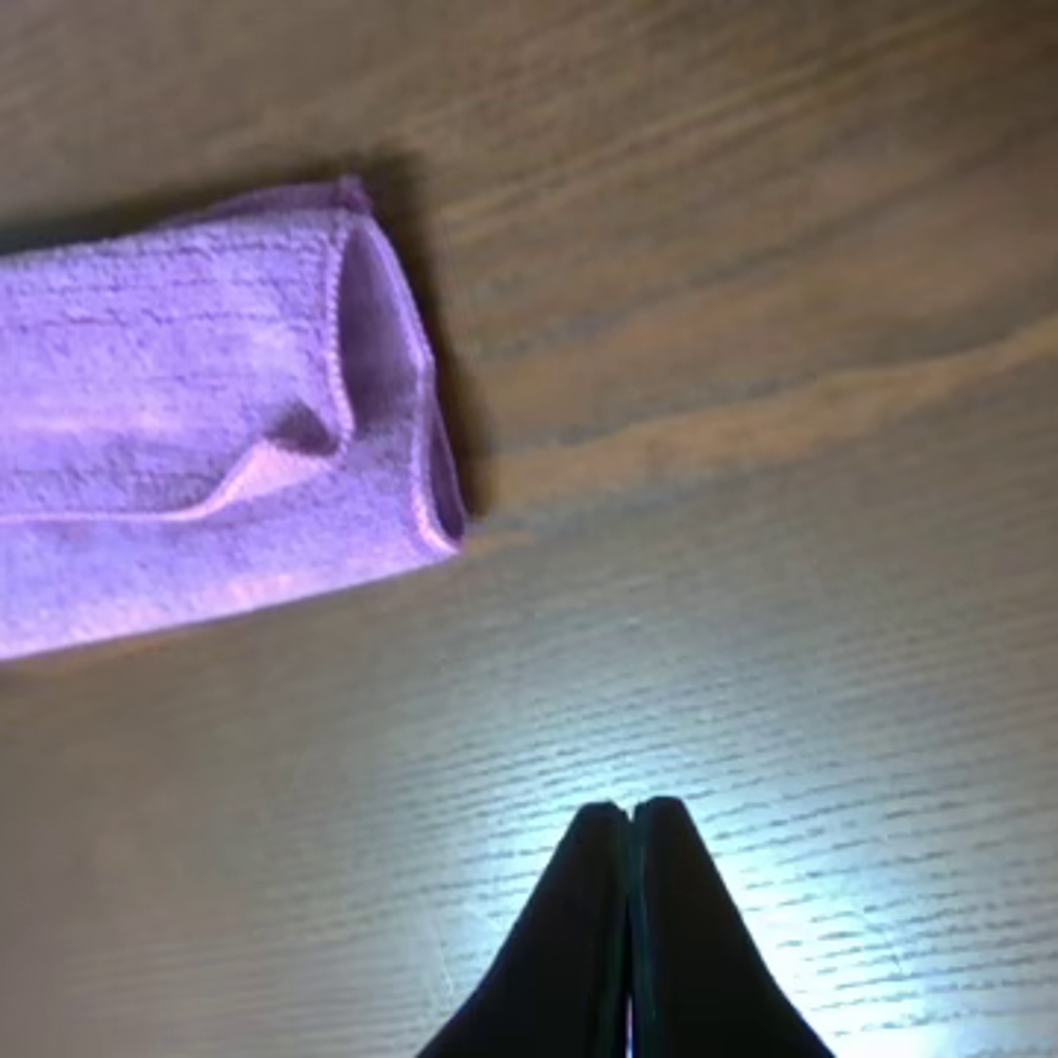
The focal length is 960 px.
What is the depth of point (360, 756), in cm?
26.9
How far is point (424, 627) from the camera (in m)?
0.259
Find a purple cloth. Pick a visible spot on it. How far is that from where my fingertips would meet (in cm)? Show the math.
Where the fingertips would meet: at (618, 874), depth ≈ 9.5 cm
Purple cloth: at (72, 445), depth ≈ 27.2 cm
Forward = object depth - fingertip depth = 27.2 - 9.5 = 17.7 cm
Right of the fingertips ≈ -15.7 cm
Down from the fingertips ≈ -5.8 cm
Distance = √(forward² + right² + down²) = √(17.7² + (-15.7)² + (-5.8)²) = 24.4 cm
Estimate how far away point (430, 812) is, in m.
0.266
